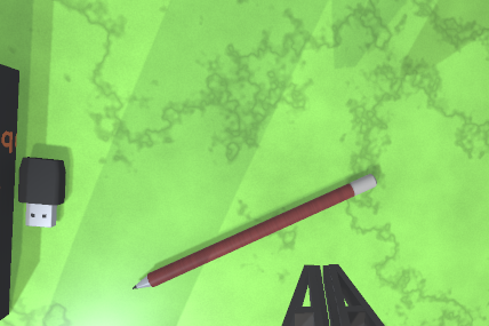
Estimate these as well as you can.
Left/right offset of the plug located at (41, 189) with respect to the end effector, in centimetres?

left: 13.3 centimetres

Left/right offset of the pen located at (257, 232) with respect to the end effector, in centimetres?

left: 2.7 centimetres

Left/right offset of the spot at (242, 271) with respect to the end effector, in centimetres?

left: 3.7 centimetres

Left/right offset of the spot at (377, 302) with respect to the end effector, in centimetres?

right: 4.6 centimetres

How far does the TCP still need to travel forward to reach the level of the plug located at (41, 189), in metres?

about 0.066 metres

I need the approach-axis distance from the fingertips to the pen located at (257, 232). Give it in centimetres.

about 7.2 centimetres

